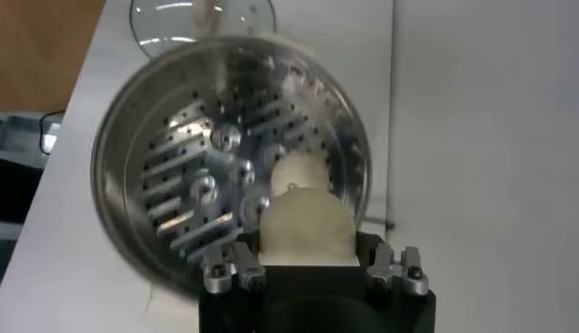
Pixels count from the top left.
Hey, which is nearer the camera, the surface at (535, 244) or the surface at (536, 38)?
The surface at (535, 244).

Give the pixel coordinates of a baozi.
(307, 229)

